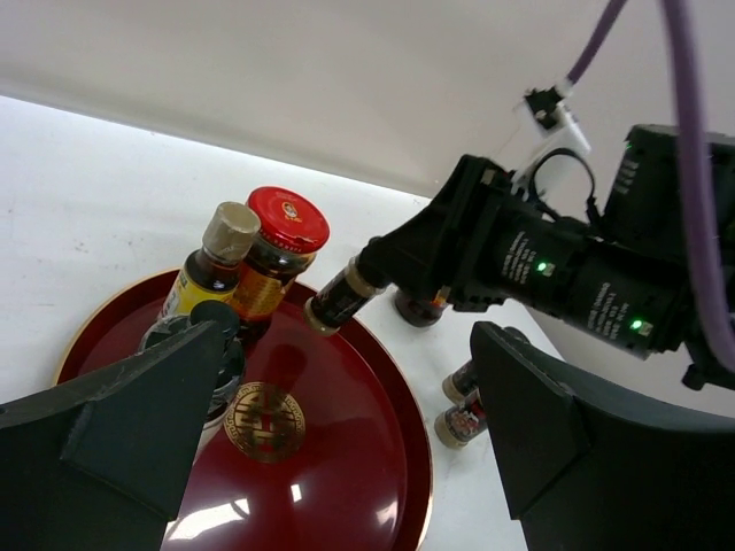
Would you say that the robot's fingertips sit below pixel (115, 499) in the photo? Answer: No
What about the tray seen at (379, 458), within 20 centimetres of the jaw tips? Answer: No
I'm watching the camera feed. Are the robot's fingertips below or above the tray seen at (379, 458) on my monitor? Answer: Above
